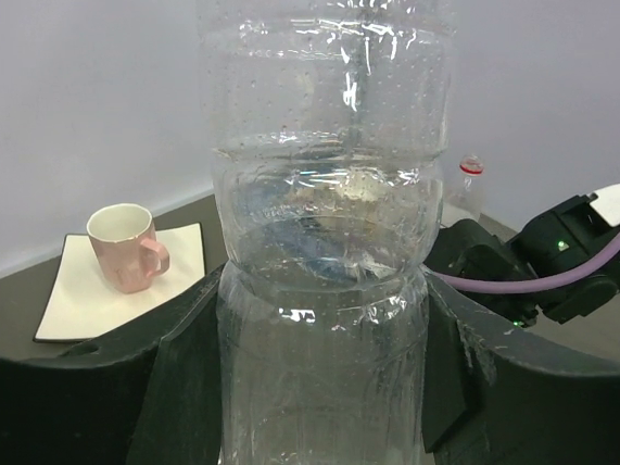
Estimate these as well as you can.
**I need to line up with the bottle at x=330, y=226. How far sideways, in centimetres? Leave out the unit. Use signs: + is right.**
0.2

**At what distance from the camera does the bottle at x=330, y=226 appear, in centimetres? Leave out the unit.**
10.1

